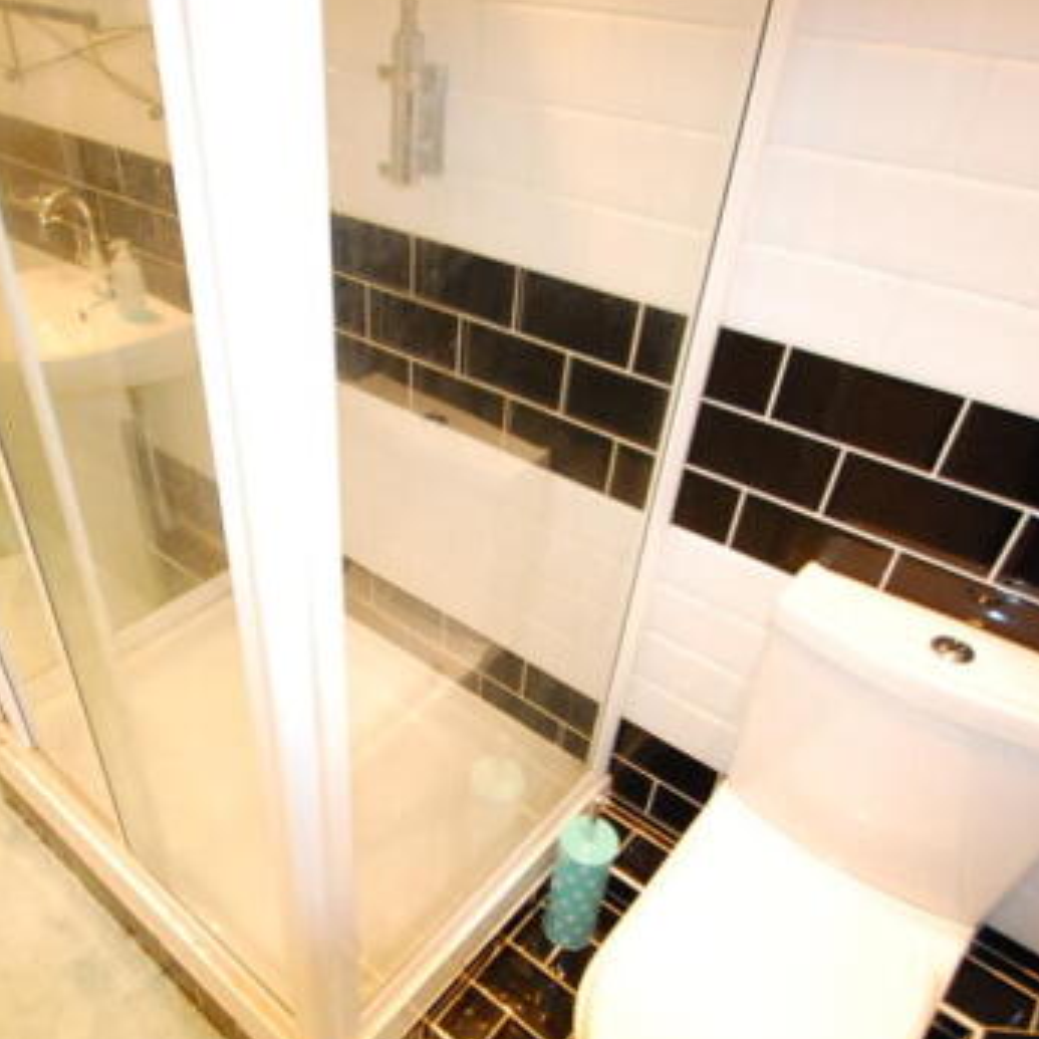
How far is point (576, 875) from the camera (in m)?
1.312
